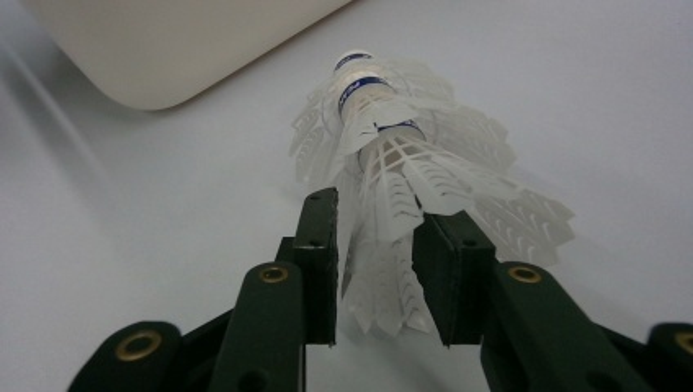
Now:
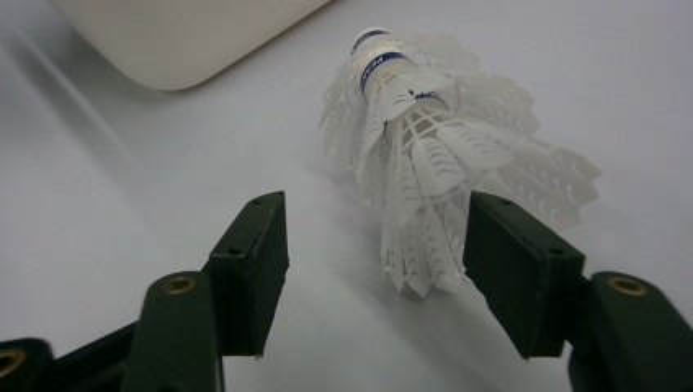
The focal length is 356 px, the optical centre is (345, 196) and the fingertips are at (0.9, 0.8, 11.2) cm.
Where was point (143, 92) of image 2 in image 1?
[125, 111]
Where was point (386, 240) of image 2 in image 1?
[353, 279]
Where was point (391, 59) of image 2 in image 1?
[368, 84]
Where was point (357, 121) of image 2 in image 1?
[334, 147]
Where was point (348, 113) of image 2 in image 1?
[326, 138]
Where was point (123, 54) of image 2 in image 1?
[101, 75]
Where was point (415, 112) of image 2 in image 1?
[388, 141]
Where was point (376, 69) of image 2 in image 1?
[353, 94]
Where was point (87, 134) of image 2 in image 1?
[66, 155]
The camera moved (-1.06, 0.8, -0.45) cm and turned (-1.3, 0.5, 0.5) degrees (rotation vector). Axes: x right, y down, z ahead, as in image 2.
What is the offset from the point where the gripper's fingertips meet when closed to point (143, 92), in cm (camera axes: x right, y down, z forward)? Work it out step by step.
Same point in image 1: (125, 111)
Lens distortion: small
Corrected for the turn = (125, 111) rotated by (1.3, -0.5, -0.5) degrees = (119, 104)
Shift in x = 119 − 143 = -24 px
Pixels from centre = 119 − 345 = -226 px
Depth = (focal length × move right − pixels from centre × move ahead) / shift = (356 × (-1.06) − (-226) × (-0.45)) / (-24) = (-377.36 − 101.7) / (-24) = -479.06 / (-24) = 20.0 cm
Right of the camera ≈ -11.5 cm
Down from the camera ≈ -5.9 cm
Offset = (right, down, depth) − fingertips = (-11.5, -5.9, 20.0) − (0.9, 0.8, 11.2) = (-12.4, -6.7, 8.8) cm
If I closed now, would that point be between the fingertips? no
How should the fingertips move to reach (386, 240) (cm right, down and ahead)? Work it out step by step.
Same point in image 1: (353, 279)
Lens distortion: small
Corrected for the turn = (353, 279) rotated by (1.3, -0.5, -0.5) degrees = (351, 270)
Shift in x = 351 − 386 = -35 px
Pixels from centre = 351 − 345 = 6 px
Depth = (focal length × move right − pixels from centre × move ahead) / shift = (356 × (-1.06) − 6 × (-0.45)) / (-35) = (-377.36 − (-2.7)) / (-35) = -374.66 / (-35) = 10.7 cm
Right of the camera = (x − centre x) × depth / focal length = (386 − 345) × 10.7 / 356 = 1.2 cm
Down from the camera = (y − centre y) × depth / focal length = (240 − 196) × 10.7 / 356 = 1.3 cm
Offset = (right, down, depth) − fingertips = (1.2, 1.3, 10.7) − (0.9, 0.8, 11.2) = (0.3, 0.5, -0.5) cm
If I closed now, would that point be between the fingertips? yes
